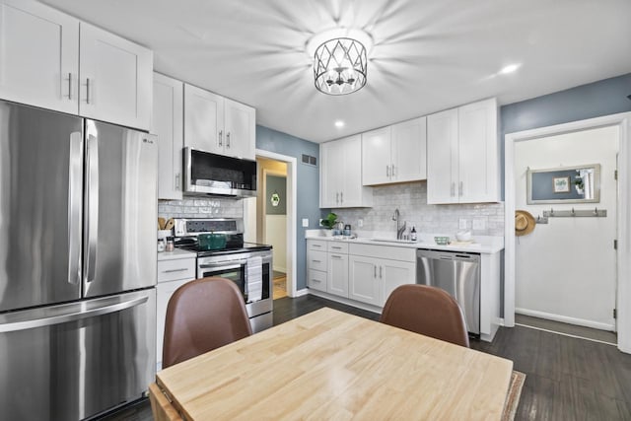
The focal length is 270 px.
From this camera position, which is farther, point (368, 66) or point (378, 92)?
point (378, 92)

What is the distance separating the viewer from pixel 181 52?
2156 millimetres

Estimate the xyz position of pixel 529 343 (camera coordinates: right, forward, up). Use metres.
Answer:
(2.12, 2.67, -1.31)

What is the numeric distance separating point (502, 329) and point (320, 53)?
3.36m

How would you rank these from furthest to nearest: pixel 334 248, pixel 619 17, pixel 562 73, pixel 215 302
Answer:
pixel 334 248, pixel 562 73, pixel 619 17, pixel 215 302

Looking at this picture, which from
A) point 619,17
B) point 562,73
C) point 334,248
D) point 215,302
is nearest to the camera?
point 215,302

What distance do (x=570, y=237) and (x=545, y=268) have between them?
466mm

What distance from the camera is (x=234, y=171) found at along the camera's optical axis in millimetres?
2932

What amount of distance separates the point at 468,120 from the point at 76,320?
385 centimetres

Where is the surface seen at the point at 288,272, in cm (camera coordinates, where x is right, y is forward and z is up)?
(-43, 427, -98)

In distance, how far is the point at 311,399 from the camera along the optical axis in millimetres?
754

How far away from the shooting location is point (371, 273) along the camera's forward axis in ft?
11.6

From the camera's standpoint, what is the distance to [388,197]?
4129 millimetres

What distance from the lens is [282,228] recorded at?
19.6 ft

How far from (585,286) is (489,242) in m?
1.20

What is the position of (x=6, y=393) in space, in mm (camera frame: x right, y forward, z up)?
(-1592, 1395, -945)

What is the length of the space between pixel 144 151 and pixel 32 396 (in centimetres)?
151

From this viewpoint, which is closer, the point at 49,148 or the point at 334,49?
the point at 49,148

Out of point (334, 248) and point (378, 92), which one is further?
point (334, 248)

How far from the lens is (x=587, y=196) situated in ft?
10.3

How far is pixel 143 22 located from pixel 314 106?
177 cm

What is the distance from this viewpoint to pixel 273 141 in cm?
398

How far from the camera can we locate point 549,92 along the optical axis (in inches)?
110
